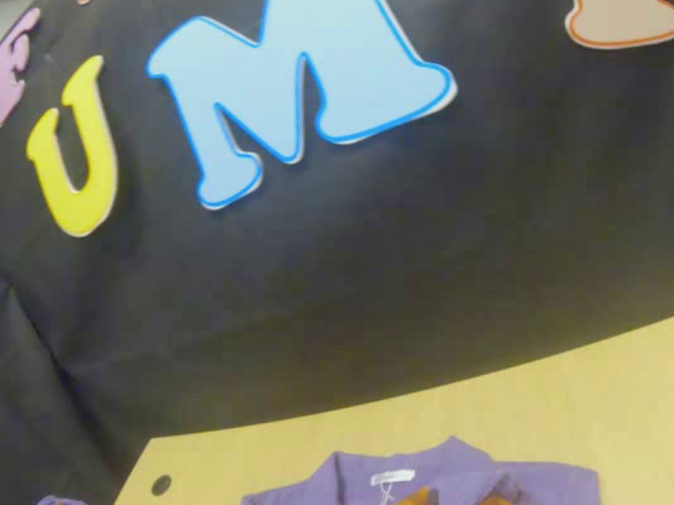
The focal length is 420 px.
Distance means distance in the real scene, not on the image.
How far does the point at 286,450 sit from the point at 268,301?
24.3cm

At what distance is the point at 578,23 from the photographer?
1.046ft

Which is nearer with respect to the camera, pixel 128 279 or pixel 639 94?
pixel 639 94

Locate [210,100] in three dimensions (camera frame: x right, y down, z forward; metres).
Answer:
(-0.169, -0.217, 0.467)

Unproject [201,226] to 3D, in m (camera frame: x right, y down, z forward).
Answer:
(-0.188, -0.044, 0.541)

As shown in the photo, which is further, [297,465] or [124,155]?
[124,155]

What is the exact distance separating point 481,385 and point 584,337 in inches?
6.17

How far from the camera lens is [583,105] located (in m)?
0.353

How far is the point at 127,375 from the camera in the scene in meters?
0.750

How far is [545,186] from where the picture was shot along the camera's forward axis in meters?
0.398

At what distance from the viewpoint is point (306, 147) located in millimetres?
456

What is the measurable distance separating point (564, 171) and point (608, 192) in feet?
0.197

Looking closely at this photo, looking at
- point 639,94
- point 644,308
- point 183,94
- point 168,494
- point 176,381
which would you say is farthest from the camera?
point 176,381

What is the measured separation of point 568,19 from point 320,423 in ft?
2.204

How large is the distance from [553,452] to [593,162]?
36.0 cm

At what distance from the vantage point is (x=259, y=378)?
2.033 ft

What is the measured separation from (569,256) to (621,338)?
15.2 cm

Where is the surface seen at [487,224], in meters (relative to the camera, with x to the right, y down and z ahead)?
(0.164, -0.039, 0.429)

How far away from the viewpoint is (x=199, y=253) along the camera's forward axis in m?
0.560

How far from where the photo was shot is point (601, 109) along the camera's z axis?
0.348 m

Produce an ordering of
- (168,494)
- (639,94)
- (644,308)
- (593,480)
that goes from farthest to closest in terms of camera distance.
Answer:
(168,494) → (644,308) → (639,94) → (593,480)

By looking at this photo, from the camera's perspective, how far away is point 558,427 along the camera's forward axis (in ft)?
1.134

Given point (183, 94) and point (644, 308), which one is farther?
point (183, 94)
